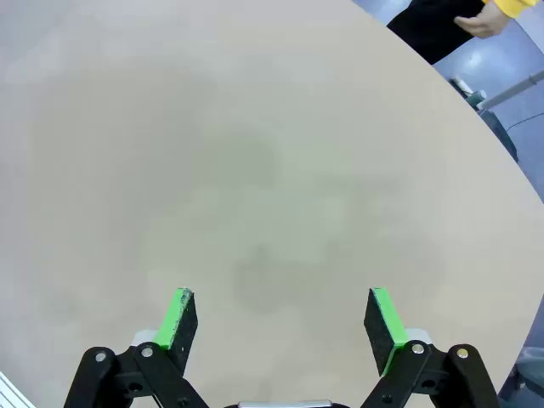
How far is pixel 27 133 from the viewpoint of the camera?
0.234m

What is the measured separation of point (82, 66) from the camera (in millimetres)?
251

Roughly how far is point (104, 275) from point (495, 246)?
426mm

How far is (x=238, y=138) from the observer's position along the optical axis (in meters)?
0.269

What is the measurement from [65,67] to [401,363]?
36.7 centimetres

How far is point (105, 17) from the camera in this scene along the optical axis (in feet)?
0.852

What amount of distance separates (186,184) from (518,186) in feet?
1.372

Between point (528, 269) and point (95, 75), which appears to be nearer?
point (95, 75)

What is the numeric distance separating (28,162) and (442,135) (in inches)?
17.37

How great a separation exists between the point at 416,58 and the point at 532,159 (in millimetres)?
1842

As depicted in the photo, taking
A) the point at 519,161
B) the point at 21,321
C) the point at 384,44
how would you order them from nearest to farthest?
1. the point at 21,321
2. the point at 384,44
3. the point at 519,161

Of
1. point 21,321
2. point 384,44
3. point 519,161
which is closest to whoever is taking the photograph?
point 21,321

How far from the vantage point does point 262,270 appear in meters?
0.259

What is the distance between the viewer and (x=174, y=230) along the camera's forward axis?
0.251m

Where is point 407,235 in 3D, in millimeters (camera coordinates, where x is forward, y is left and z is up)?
(286, -133, -26)

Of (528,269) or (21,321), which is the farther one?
(528,269)

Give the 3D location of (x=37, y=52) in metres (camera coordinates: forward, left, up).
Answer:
(0.242, 0.268, 0.180)

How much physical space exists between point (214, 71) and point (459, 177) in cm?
28.7

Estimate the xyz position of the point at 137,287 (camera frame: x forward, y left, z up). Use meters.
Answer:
(0.240, 0.116, -0.066)

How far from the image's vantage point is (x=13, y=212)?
0.224m

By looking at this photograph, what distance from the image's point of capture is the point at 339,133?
286 millimetres

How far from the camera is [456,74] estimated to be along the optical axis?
4.598ft

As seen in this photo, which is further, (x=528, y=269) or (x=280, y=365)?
(x=528, y=269)
